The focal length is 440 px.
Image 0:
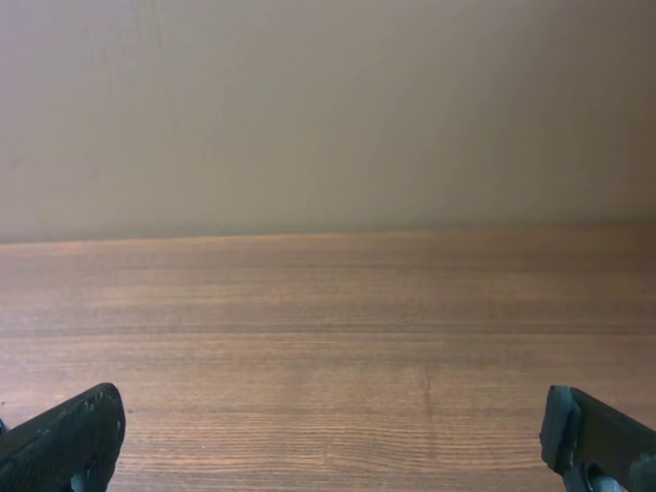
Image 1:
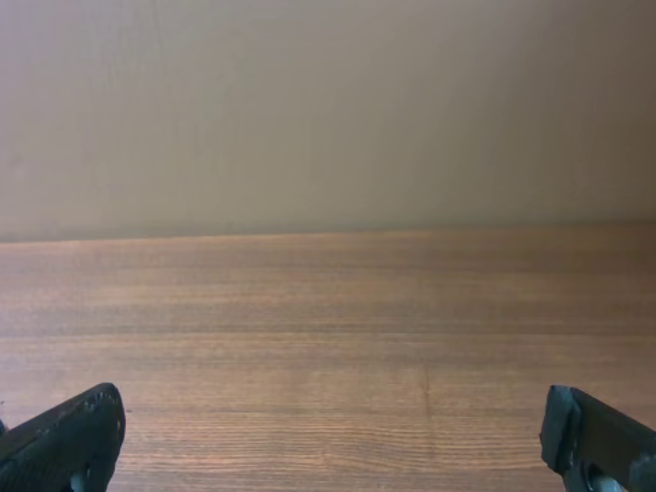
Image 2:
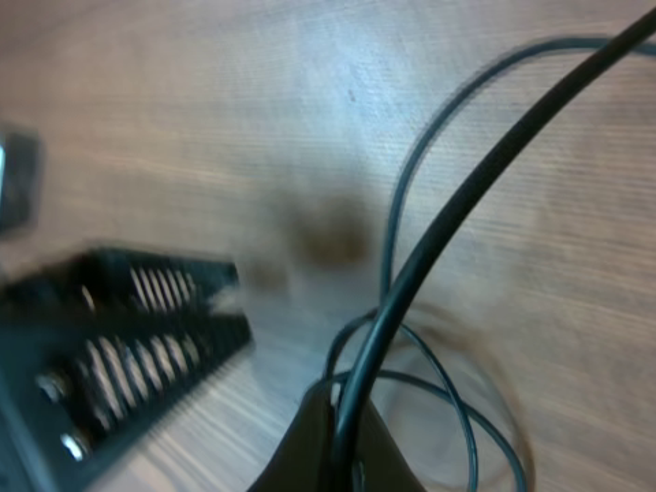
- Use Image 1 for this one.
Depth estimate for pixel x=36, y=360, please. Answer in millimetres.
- Looks like 407 millimeters.
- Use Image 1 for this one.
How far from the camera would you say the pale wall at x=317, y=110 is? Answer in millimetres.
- The camera is 579 millimeters from the pale wall at x=317, y=110.
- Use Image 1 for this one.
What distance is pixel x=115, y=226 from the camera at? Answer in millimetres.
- That's 658 millimeters.
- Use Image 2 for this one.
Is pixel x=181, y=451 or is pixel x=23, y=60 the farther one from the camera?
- It would be pixel x=23, y=60.
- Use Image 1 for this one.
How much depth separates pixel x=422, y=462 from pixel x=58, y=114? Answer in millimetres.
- 300 millimeters farther.
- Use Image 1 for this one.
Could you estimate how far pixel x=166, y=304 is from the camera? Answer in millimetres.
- About 482 millimeters from the camera.
